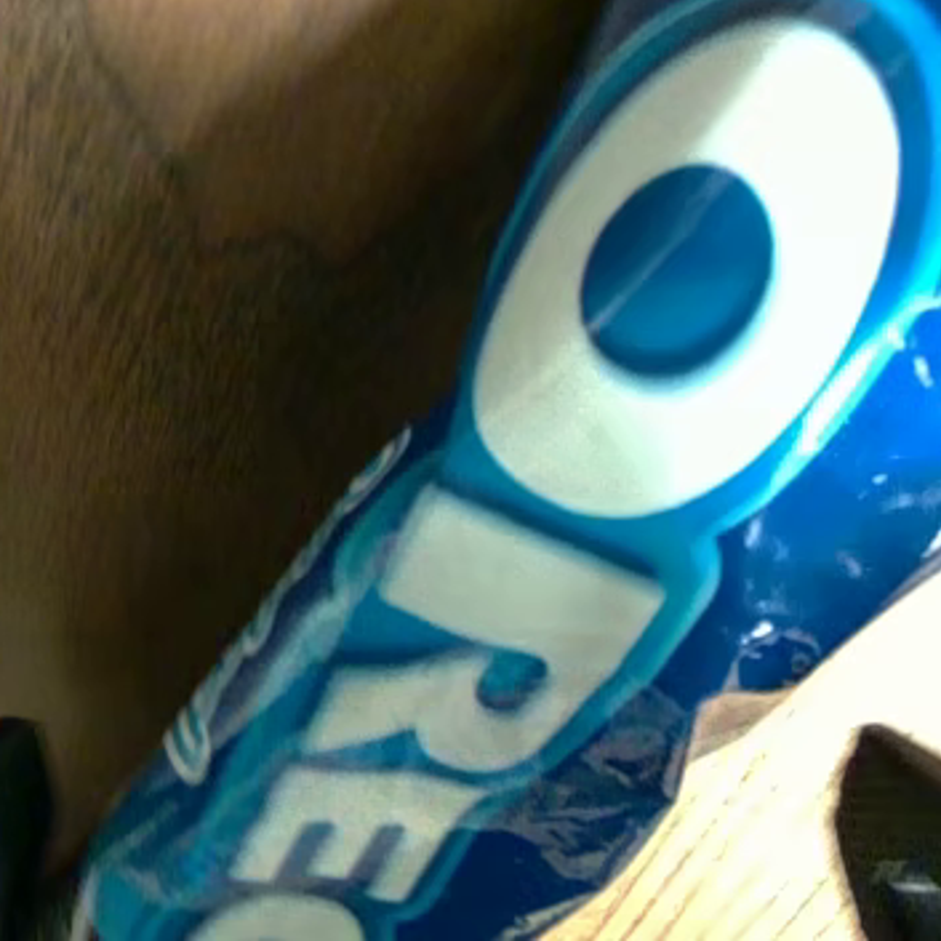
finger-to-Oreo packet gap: 72 mm
